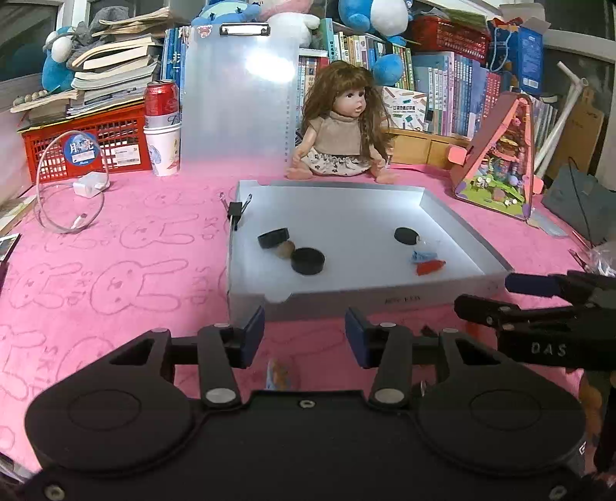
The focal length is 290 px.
> For the spot at pixel (417,170) and the spot at pixel (315,51), whose distance to the camera is larger?
the spot at pixel (417,170)
> How far into the scene is the spot at pixel (355,192), counting from the camera? Use centimeters.
42.9 centimeters
> Depth reading at the spot at pixel (500,247)? Use centimeters.
37.8 centimeters
